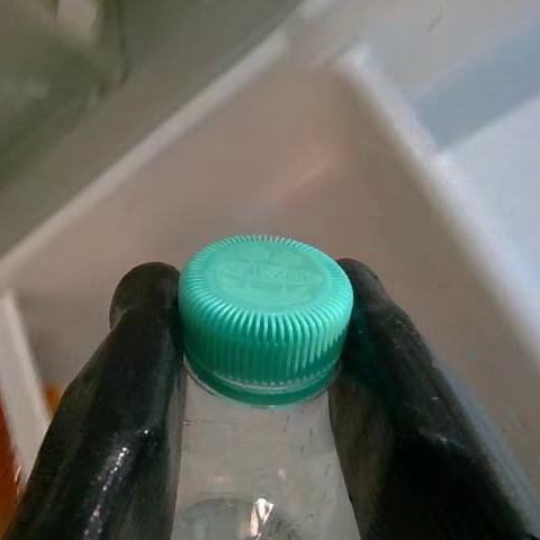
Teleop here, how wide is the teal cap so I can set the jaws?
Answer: 2.7 cm
